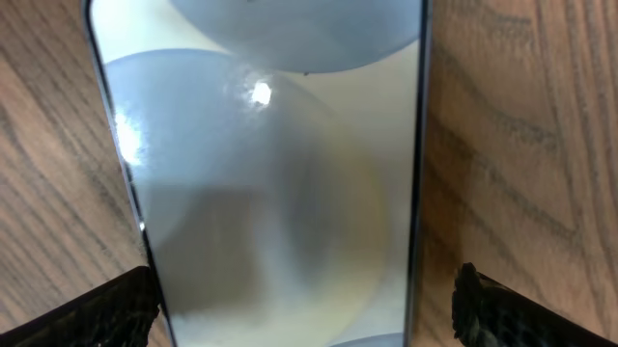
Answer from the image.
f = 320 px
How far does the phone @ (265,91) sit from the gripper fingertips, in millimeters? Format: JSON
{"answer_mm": 58}
